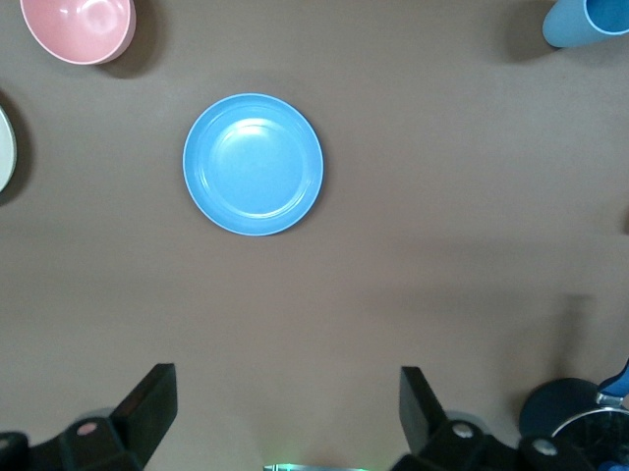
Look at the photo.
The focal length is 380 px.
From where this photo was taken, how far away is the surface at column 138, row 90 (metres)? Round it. I'd say 0.54 m.
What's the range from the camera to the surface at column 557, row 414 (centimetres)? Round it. The depth is 56 cm.
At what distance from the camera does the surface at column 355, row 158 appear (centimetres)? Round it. Approximately 55 cm.
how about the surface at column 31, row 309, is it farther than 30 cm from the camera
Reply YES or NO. YES.
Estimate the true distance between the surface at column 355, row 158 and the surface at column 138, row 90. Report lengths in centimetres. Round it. Approximately 33 cm.
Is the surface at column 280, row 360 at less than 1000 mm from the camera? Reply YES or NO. YES.
